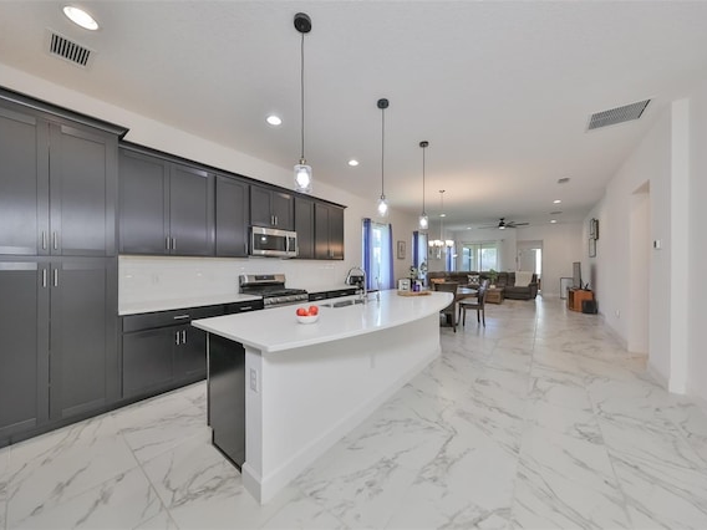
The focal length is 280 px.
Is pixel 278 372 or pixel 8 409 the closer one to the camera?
pixel 278 372

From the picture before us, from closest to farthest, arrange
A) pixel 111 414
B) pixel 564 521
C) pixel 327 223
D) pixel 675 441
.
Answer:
1. pixel 564 521
2. pixel 675 441
3. pixel 111 414
4. pixel 327 223

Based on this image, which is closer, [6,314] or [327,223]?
[6,314]

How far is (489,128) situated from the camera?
3190 millimetres

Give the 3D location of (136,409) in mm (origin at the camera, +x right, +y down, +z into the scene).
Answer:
(-1871, 1258, 2543)

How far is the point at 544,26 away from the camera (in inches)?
70.2

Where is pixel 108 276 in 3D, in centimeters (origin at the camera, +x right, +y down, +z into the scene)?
(-202, 10, 245)

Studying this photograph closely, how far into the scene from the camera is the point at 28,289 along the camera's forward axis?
2109 mm

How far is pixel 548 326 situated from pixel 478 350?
248 centimetres

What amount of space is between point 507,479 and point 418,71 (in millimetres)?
2883

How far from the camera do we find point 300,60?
7.12ft

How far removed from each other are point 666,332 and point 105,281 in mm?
5212

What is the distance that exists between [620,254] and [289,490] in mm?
5570

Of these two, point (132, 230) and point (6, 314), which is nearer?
point (6, 314)

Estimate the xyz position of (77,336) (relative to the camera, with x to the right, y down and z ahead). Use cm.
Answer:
(-214, 56, 230)

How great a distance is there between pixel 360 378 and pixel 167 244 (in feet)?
7.88

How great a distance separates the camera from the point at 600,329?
16.8 ft

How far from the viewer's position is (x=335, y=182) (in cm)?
540

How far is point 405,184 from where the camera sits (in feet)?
18.0

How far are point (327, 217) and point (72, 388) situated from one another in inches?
148

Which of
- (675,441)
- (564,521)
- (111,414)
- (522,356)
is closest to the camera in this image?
(564,521)

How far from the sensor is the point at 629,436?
1993 mm

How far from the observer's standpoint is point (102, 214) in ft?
7.97
